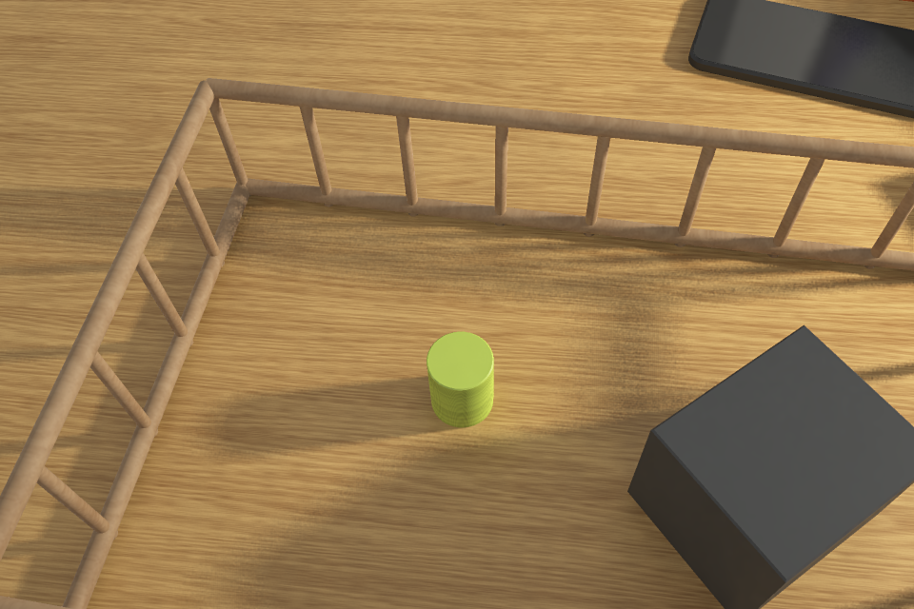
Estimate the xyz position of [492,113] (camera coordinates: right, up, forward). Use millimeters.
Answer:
(16, 88, 390)

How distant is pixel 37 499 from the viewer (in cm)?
38.1

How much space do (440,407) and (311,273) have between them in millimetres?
112

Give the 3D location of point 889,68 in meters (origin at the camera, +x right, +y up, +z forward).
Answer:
(0.258, 0.140, 0.503)

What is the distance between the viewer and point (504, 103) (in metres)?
0.51

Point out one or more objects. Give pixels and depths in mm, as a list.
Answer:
- box (773, 469): 309 mm

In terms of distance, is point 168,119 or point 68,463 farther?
point 168,119

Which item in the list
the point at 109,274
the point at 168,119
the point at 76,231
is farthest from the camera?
the point at 168,119

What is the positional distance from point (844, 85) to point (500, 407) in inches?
11.42

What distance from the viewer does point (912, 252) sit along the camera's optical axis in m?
0.44

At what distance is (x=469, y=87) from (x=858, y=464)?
0.32 m

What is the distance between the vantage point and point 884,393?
0.40 metres

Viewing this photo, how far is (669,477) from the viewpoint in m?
0.33

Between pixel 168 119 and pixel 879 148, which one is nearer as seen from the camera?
pixel 879 148

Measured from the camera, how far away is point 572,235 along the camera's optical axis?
453 millimetres

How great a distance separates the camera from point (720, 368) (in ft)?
1.33

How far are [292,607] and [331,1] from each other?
39.4 centimetres

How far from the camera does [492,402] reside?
397 millimetres
